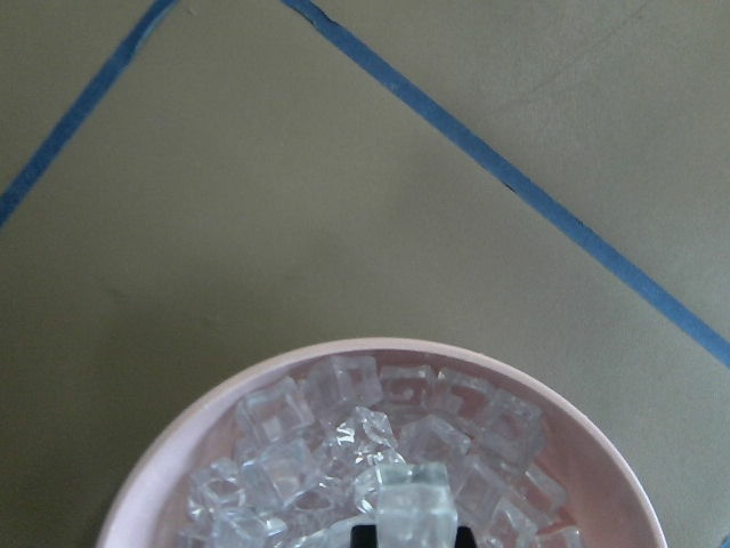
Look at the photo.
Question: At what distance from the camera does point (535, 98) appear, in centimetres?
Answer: 27.0 cm

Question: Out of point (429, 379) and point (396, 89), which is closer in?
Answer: point (429, 379)

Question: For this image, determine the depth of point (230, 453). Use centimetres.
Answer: 23.3 cm

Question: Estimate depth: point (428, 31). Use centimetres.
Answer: 26.8 cm

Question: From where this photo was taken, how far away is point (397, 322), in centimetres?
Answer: 27.3 cm

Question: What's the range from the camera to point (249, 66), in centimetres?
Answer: 26.7 cm

